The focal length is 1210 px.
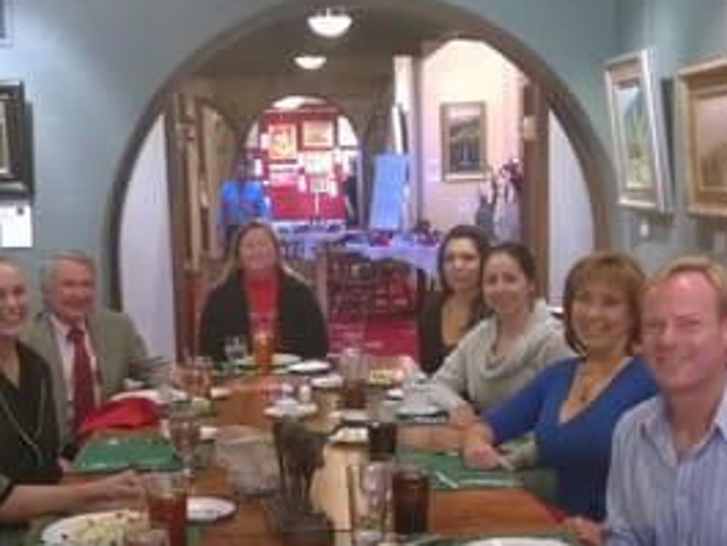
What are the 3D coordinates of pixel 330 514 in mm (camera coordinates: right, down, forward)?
(-72, 524, 2610)

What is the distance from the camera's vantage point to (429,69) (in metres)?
12.8

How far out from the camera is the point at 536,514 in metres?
2.63

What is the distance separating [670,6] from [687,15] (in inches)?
8.3

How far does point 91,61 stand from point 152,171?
2392 millimetres

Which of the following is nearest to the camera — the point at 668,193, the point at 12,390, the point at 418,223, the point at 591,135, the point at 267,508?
the point at 267,508

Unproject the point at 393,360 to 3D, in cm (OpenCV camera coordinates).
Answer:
(13, 37, 509)

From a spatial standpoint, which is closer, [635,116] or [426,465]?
[426,465]

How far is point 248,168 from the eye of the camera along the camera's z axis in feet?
64.2

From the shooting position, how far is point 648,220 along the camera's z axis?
215 inches

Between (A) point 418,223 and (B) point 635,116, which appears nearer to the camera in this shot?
(B) point 635,116

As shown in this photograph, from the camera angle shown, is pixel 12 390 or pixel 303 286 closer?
pixel 12 390

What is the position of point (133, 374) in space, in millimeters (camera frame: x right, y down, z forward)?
(-944, 416, 4935)

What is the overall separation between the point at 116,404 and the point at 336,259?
928cm

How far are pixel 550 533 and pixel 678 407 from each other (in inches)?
14.2

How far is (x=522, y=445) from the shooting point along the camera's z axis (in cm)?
344

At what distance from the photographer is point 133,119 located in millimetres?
5793

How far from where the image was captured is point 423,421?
12.3 feet

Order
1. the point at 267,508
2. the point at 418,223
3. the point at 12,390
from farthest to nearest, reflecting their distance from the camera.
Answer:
1. the point at 418,223
2. the point at 12,390
3. the point at 267,508

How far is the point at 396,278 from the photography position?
1331cm

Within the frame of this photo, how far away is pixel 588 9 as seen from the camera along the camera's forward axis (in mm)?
5939

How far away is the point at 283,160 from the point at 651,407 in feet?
59.2

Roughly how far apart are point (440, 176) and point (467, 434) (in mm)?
9520
